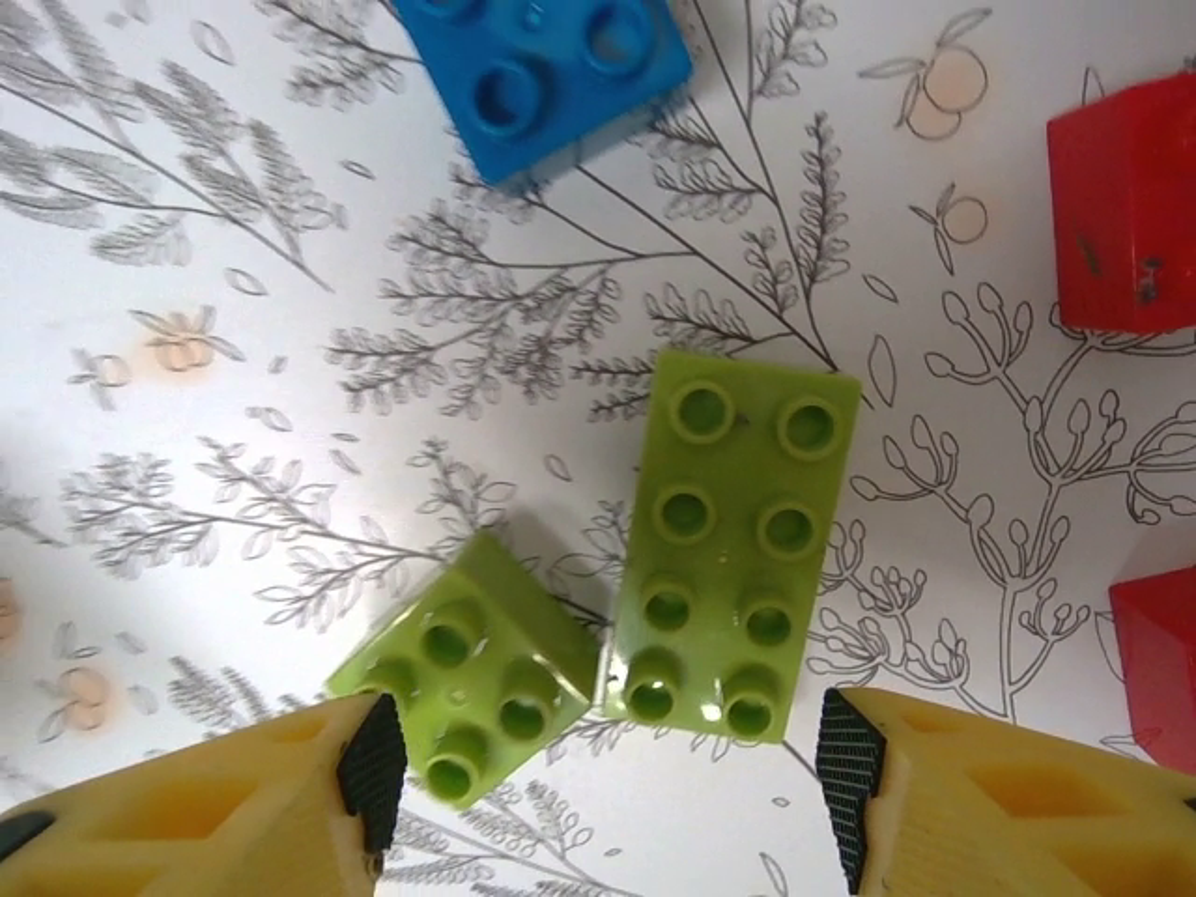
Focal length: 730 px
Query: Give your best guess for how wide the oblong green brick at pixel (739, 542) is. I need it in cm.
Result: 3.1
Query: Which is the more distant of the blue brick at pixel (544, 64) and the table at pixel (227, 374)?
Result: table
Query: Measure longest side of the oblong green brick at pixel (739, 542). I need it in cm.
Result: 6.2
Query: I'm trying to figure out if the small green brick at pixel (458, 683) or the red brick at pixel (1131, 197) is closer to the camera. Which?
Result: red brick
